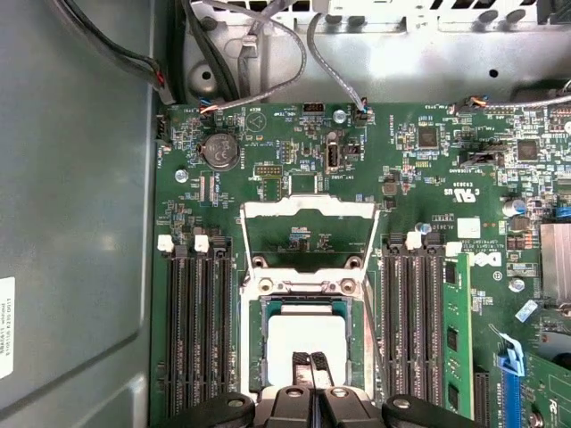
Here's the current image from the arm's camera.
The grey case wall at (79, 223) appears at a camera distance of 14 centimeters.
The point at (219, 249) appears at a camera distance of 19 centimeters.
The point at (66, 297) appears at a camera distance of 13 centimeters.
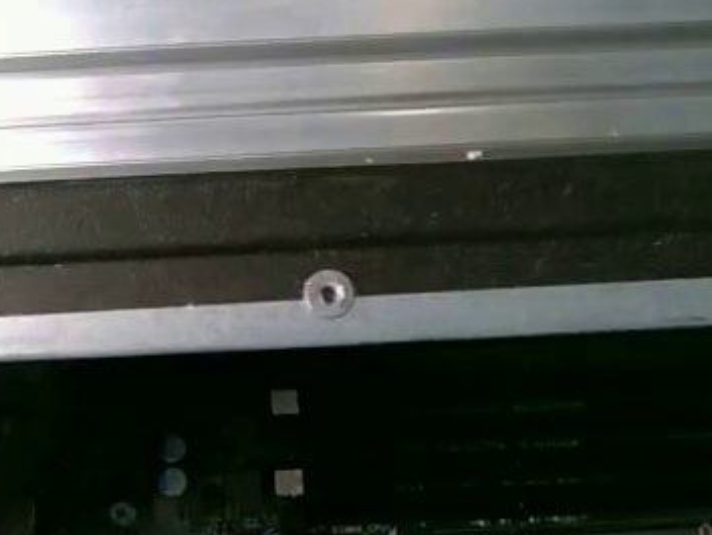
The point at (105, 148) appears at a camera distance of 26 centimeters.
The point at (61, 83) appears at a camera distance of 26 centimeters.
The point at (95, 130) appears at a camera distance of 26 centimeters.
